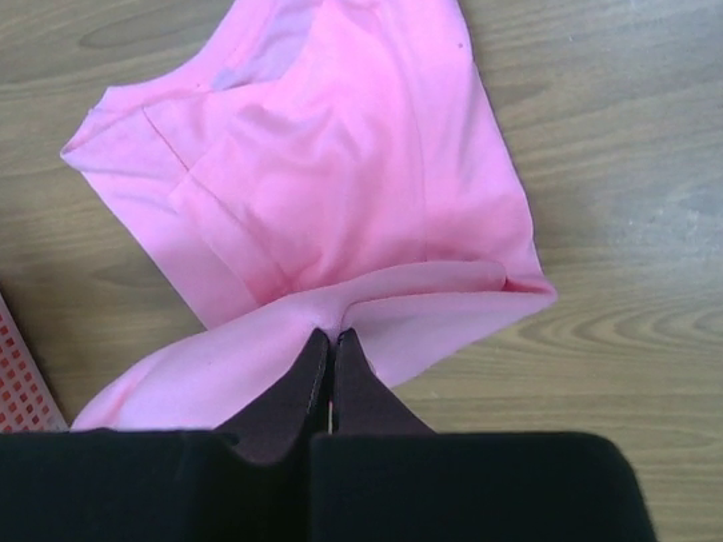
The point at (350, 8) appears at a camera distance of 25.2 centimetres.
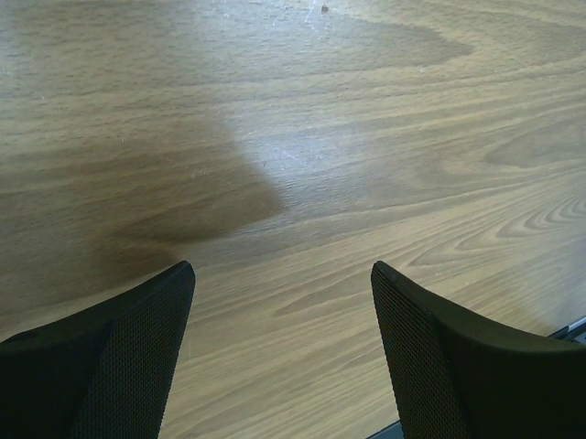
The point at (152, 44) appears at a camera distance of 11.9 centimetres.
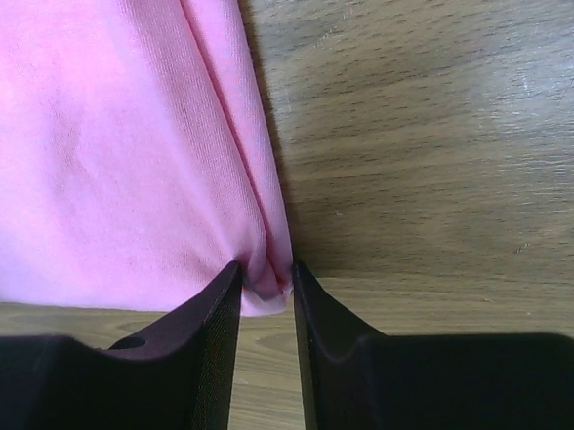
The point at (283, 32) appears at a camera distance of 9.8 centimetres.
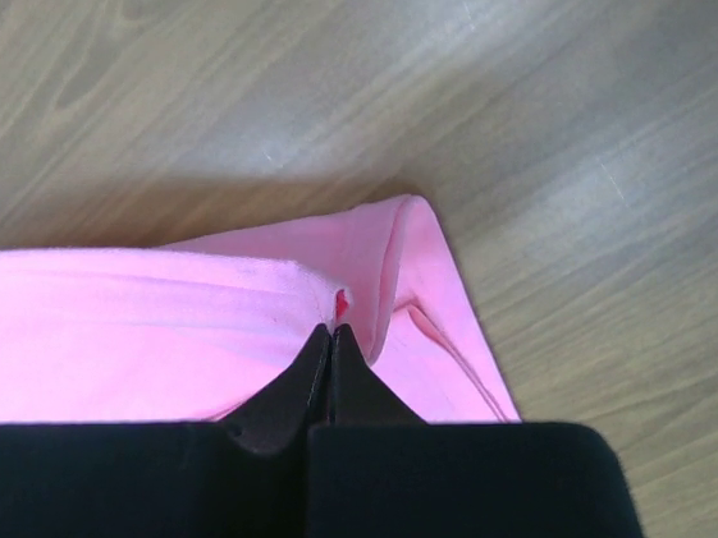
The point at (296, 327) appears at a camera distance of 24.4 centimetres.
